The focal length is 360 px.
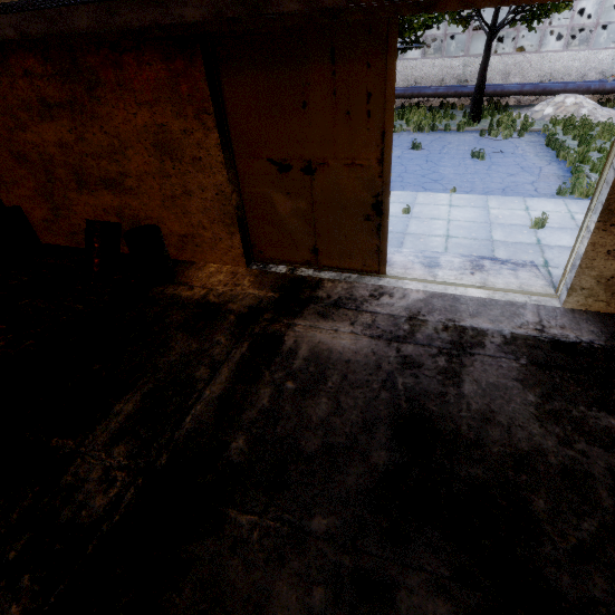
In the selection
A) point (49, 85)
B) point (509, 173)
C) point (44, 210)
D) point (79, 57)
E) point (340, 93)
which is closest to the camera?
point (340, 93)

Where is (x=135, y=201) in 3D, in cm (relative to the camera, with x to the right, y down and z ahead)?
(-340, -212, 719)

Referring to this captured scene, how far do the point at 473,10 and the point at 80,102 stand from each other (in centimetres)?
1887

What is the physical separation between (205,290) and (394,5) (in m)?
5.07

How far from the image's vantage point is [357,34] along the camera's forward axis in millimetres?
4513

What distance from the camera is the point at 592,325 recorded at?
5.07 metres

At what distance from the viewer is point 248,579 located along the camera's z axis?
3.11 metres

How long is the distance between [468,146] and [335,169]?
1198 centimetres

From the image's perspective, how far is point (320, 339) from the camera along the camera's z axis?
536 centimetres

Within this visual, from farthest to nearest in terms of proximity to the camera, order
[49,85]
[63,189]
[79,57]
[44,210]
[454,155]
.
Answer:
[454,155] > [44,210] > [63,189] > [49,85] > [79,57]

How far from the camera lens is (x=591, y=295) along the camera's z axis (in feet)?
17.0

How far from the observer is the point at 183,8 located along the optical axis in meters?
2.65

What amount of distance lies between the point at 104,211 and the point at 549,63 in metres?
25.7

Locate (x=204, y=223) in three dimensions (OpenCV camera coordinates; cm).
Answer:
(-197, -162, 692)

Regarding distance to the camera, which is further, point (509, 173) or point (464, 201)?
point (509, 173)

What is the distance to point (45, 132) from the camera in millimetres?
6925

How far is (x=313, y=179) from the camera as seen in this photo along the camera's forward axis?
234 inches

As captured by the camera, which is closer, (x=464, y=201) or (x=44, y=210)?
(x=44, y=210)

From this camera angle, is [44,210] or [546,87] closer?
[44,210]

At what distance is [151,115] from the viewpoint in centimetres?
593

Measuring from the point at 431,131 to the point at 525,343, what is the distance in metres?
15.8

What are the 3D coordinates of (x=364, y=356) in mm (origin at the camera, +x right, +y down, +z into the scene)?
(807, 682, 5007)

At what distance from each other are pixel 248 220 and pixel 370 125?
2.89 metres
